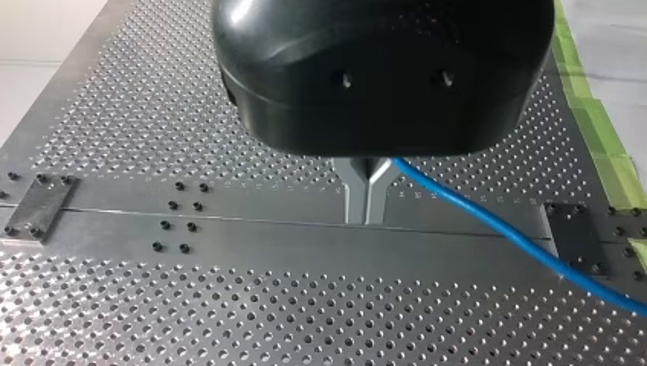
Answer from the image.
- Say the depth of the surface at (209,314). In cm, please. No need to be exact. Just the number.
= 47
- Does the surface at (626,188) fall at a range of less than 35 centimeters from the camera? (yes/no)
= No
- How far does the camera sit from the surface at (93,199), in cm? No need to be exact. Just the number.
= 56
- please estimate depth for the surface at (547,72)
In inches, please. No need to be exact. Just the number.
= 29
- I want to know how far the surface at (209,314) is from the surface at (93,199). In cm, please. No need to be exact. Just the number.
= 22
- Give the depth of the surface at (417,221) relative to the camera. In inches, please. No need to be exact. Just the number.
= 22
